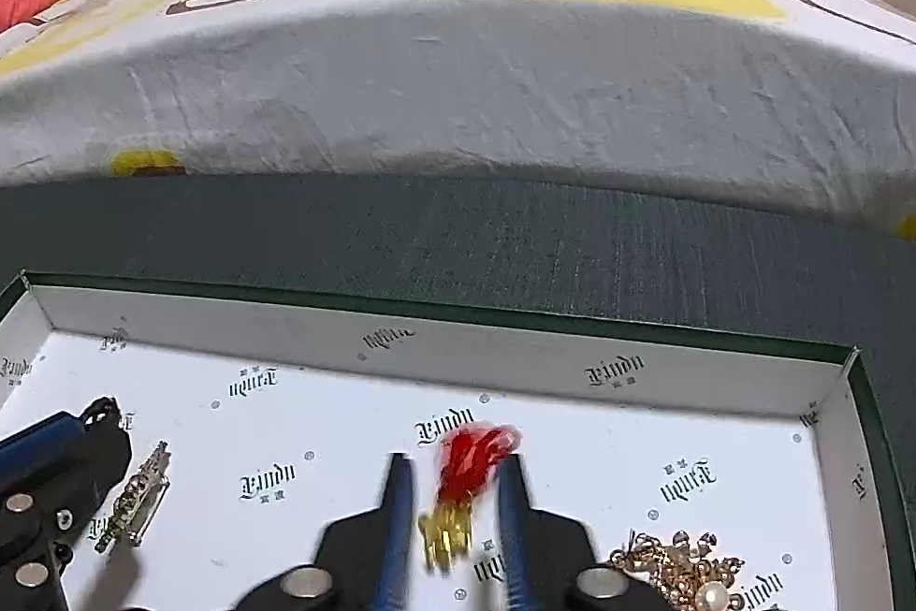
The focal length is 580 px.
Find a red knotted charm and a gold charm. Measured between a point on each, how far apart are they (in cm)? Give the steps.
Red knotted charm: at (473, 451), depth ≈ 16.7 cm
Gold charm: at (447, 527), depth ≈ 15.7 cm
Gap in the image plane ≈ 2.2 cm
Depth gap = 16.7 − 15.7 = 1.0 cm
Distance = √(gap in the image plane² + depth gap²) = √(2.2² + 1.0²) = 2.4 cm
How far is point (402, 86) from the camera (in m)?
0.327
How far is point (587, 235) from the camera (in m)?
0.280
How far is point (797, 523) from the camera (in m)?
0.146
